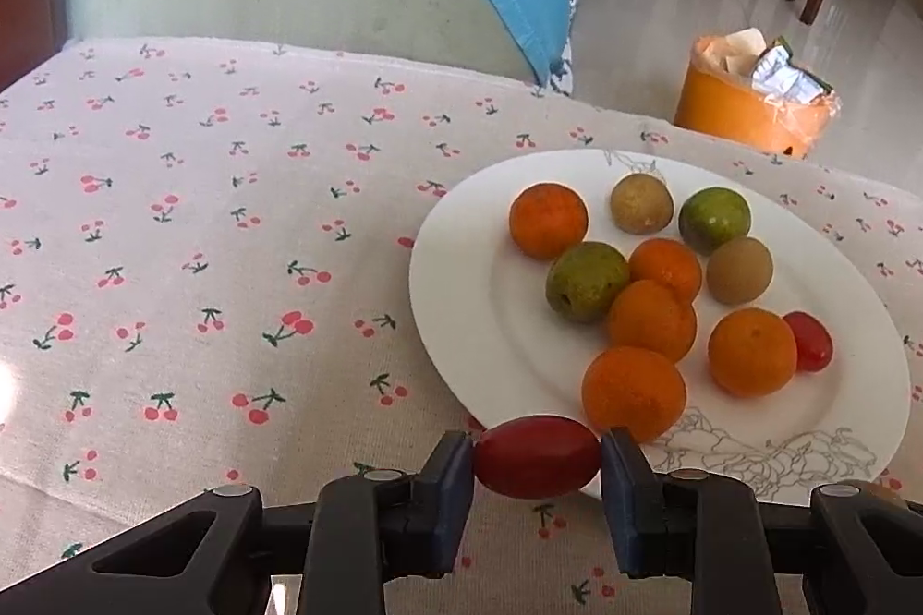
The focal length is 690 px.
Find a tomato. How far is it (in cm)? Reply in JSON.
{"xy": [536, 457], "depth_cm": 13.4}
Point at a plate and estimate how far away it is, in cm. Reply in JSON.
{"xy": [468, 324], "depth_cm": 23.8}
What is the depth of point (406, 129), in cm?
34.8
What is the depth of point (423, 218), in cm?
29.3
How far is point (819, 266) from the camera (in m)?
0.31
